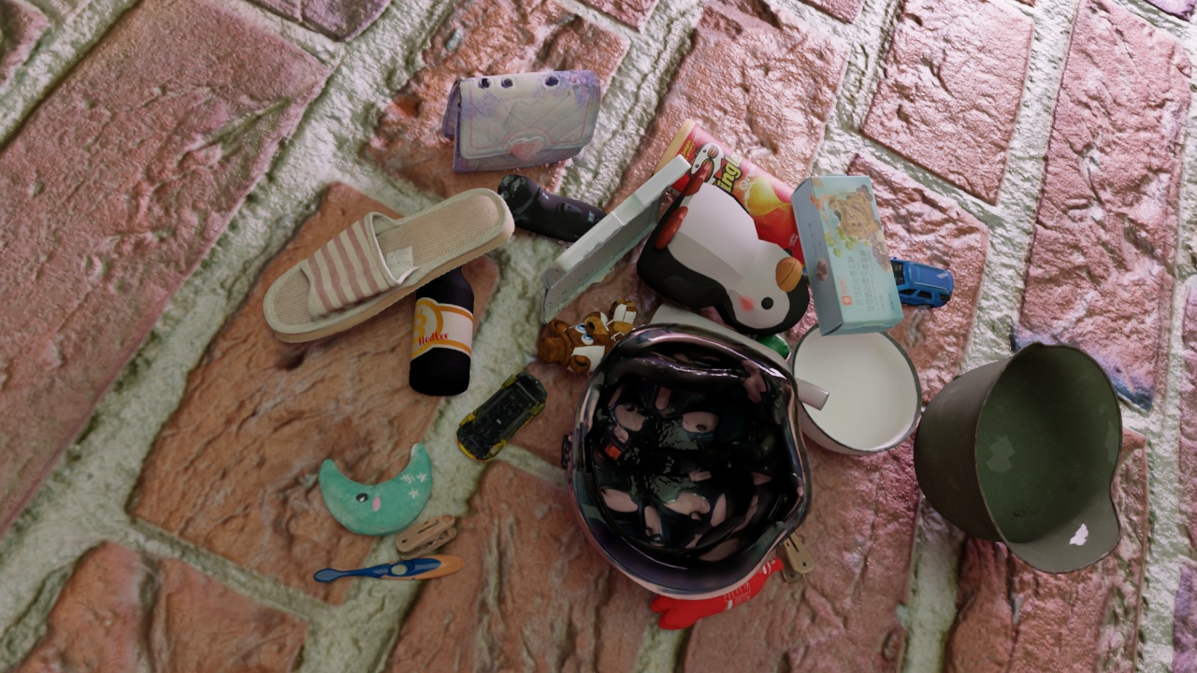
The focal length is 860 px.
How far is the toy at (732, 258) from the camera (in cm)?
93.7
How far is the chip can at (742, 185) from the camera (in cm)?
100.6
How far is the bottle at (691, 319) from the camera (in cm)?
89.9
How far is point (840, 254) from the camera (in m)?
0.91
